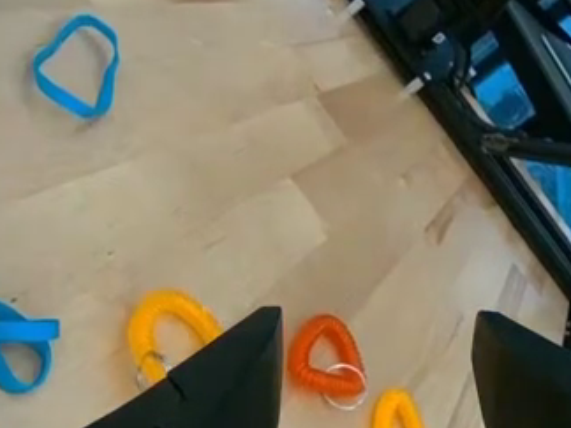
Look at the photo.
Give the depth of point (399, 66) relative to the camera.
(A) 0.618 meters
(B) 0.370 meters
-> A
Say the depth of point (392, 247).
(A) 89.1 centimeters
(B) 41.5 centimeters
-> B
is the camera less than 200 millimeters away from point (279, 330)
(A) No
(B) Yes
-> B
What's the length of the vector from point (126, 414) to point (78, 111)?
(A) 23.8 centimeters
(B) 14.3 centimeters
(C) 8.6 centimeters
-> A
